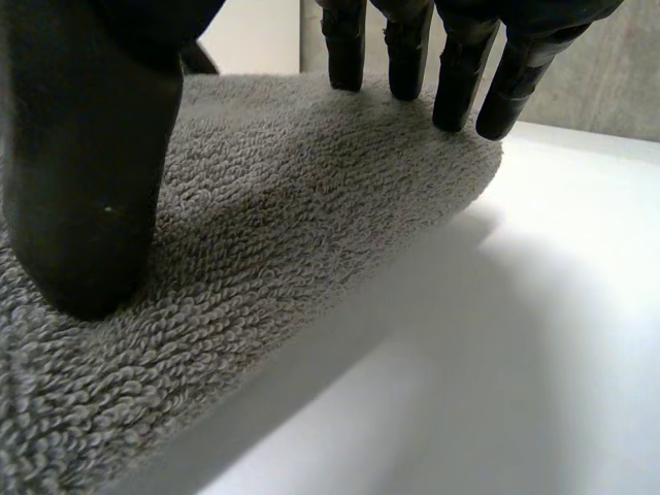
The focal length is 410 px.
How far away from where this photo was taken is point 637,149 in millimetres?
477

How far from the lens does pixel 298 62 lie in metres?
0.88

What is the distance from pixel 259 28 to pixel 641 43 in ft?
2.00

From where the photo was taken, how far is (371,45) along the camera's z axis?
0.74 metres

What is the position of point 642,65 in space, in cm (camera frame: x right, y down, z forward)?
(37.8, -21.4, 48.1)

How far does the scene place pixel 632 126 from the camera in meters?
0.50

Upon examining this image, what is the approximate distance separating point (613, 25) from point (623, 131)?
12.8 centimetres

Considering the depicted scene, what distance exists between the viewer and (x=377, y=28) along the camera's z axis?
71.7cm

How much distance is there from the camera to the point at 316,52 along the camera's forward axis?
0.84 metres

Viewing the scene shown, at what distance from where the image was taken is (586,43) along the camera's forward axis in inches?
20.19

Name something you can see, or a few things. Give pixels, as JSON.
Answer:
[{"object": "towel", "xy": [290, 218]}]

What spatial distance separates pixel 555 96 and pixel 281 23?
1.751 ft

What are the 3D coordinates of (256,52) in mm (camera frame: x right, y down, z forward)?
(-137, -375, 790)

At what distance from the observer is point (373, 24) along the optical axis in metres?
0.72
